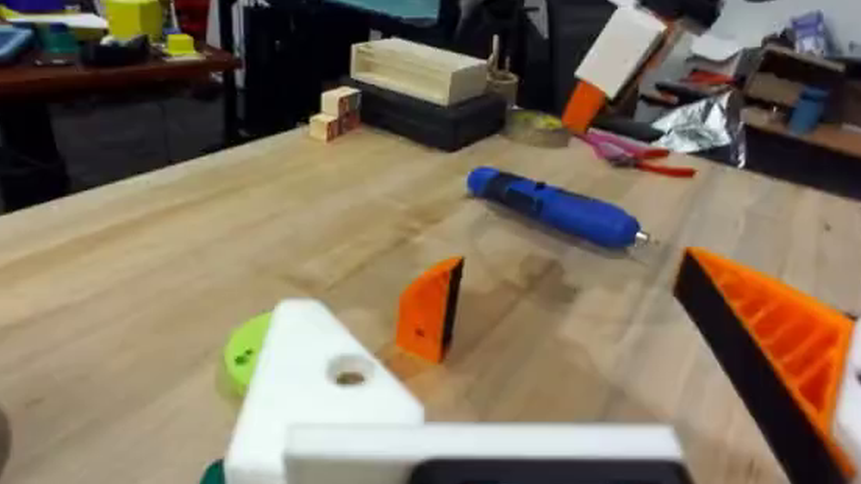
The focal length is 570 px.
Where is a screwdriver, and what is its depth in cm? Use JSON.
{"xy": [571, 213], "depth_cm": 61.8}
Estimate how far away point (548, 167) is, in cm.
81.6
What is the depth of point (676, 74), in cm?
204.9
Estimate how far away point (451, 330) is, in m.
0.44
